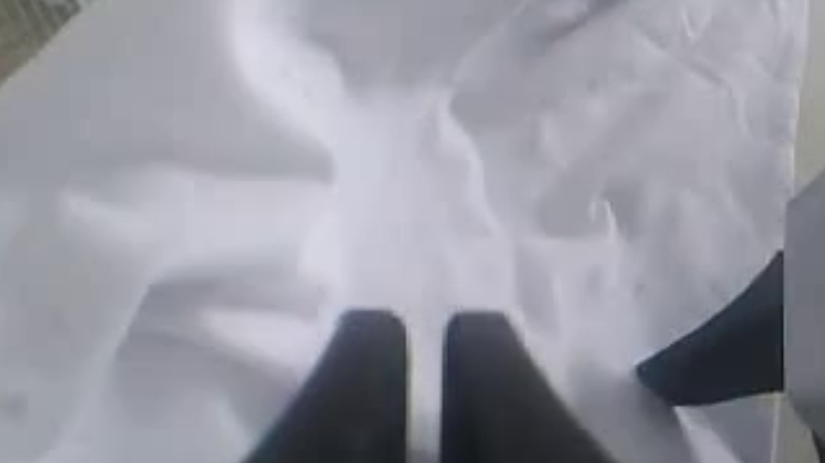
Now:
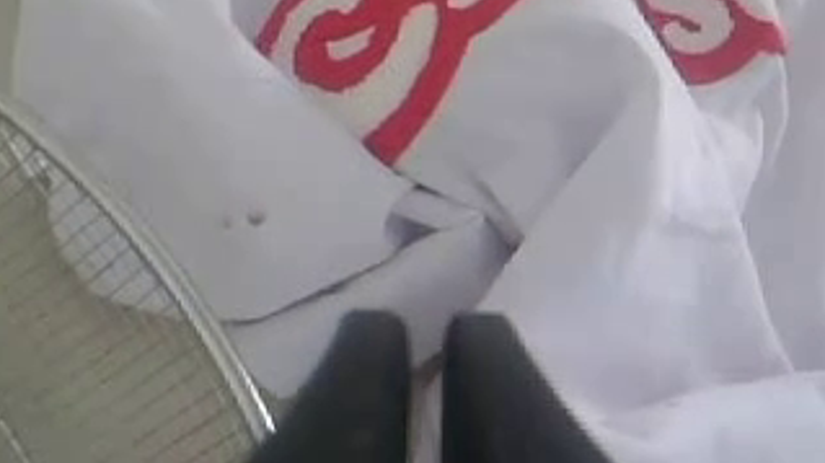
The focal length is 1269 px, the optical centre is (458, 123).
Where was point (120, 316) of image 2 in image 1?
[27, 7]
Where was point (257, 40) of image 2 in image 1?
out of view
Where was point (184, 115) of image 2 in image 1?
out of view
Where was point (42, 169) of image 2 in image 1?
out of view
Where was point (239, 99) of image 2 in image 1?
out of view
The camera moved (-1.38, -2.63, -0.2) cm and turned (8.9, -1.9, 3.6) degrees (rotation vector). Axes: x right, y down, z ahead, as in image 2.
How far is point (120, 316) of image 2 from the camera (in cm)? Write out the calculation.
In image 1: (27, 7)
Lens distortion: small
Corrected for the turn = (27, 7) rotated by (-8.9, 1.9, -3.6) degrees = (73, 230)
Disparity in y = 230 - 316 = -86 px
Pixels from centre = 230 - 123 = 107 px
Depth = (focal length · move down - pixels from centre · move ahead) / disparity = (1269 · (-2.63) - 107 · (-0.2)) / (-86) = (-3337.47 - (-21.4)) / (-86) = -3316.07 / (-86) = 38.6 cm
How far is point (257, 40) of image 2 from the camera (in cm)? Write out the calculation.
In image 1: out of view, so can't triangulate
Depth by eye ≈ 43.4 cm
